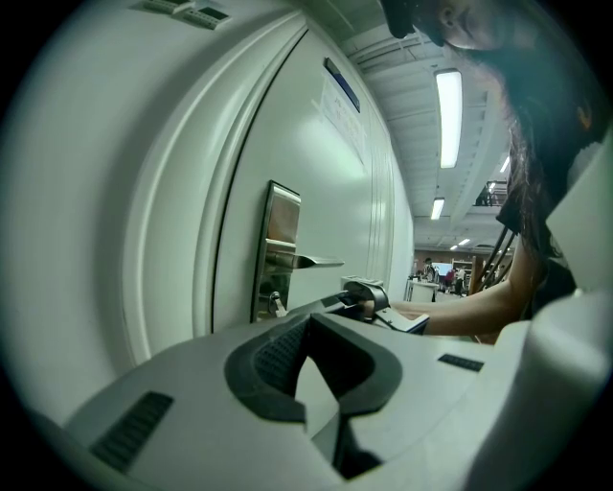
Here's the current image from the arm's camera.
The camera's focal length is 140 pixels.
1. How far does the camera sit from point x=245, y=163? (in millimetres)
195 mm.
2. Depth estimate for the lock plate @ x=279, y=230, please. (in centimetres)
23.6 cm.
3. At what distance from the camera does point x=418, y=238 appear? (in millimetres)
3519 mm.
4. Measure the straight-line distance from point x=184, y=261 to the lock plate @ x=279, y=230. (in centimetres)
14.4 cm.
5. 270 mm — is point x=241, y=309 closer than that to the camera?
Yes.
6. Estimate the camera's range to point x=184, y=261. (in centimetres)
13.8 cm.
